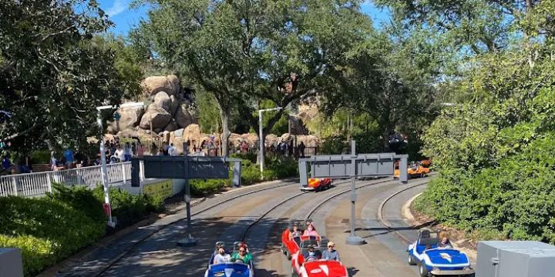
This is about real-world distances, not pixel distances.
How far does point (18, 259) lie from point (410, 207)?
82.9ft

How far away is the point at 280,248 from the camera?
1895 centimetres

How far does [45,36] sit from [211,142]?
34376 millimetres

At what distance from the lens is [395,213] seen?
88.8ft

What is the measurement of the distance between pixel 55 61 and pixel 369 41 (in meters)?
22.3

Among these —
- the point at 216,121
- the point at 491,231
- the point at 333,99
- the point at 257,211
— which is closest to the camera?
the point at 491,231

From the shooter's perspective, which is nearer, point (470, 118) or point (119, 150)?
point (470, 118)

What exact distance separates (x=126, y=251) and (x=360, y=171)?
991 cm

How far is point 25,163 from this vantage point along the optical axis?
2297 cm

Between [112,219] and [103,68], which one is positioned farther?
[112,219]

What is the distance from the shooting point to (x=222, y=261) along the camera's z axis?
13.8m

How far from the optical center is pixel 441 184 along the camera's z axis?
22672 millimetres

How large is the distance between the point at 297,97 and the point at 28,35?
3127cm

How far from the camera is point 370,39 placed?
29.6 meters

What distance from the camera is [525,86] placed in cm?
1772

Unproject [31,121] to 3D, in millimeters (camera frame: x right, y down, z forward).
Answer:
(-6846, -462, 12984)

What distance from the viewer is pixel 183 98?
71.6 meters

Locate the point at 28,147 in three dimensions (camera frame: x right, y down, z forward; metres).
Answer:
(-7.87, 0.28, 14.69)

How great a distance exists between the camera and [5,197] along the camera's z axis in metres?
16.4

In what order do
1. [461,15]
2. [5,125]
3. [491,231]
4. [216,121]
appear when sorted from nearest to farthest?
1. [5,125]
2. [491,231]
3. [461,15]
4. [216,121]

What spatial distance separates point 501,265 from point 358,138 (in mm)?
50894

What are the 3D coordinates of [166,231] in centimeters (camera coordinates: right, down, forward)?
(-523, 439, 2200)

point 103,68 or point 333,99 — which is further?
point 333,99
